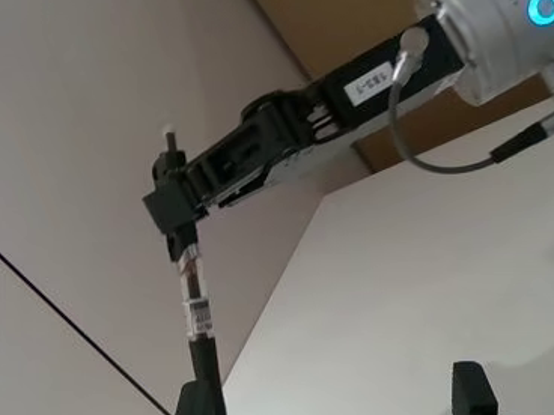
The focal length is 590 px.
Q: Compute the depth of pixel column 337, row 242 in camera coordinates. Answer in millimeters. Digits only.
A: 718
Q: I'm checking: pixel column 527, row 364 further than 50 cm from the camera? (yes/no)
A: No.
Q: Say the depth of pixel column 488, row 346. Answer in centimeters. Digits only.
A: 43.0
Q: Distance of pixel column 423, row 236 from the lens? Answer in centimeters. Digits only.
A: 60.9
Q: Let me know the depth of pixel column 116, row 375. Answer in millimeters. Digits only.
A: 594
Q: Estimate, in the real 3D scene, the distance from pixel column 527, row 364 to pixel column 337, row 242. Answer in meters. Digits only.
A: 0.342
